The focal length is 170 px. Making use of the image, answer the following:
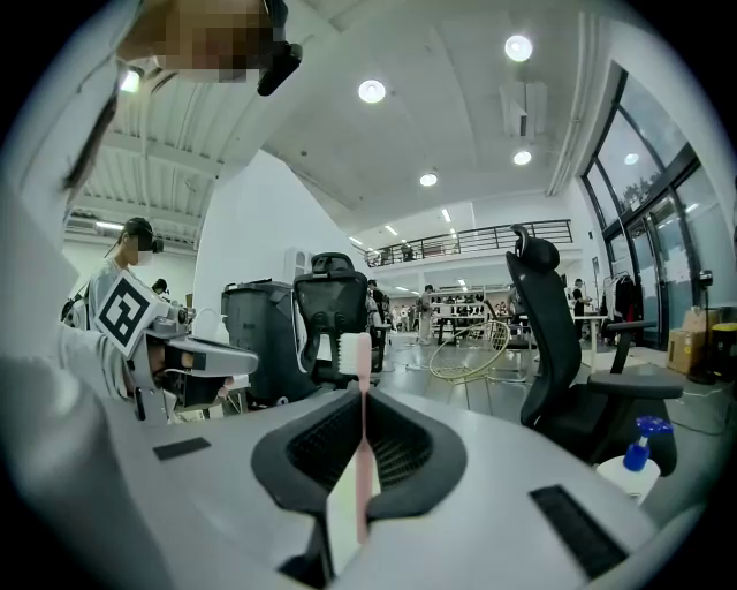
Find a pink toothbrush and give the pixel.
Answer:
(363, 461)

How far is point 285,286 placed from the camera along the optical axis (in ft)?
4.32

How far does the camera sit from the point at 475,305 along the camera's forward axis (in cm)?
457.9

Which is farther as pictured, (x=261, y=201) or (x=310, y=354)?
(x=261, y=201)

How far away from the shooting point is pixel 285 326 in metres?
1.29

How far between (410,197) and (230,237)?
18.985ft

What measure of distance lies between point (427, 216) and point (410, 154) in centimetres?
238.5

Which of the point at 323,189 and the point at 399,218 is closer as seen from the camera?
the point at 323,189

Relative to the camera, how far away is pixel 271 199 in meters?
2.12

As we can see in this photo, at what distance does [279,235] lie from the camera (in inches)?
90.40

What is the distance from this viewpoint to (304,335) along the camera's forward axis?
1.49m

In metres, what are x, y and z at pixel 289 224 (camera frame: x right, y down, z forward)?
(-1.240, -1.194, 2.460)

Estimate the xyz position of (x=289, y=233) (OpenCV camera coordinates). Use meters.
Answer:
(-1.227, -1.039, 2.464)

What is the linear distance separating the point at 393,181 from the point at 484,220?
322.8 centimetres

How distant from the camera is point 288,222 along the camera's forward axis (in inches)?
96.08

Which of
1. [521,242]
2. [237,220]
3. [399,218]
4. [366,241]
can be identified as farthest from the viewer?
[366,241]

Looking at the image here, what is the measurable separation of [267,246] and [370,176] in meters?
4.41

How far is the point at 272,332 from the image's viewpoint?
46.53 inches
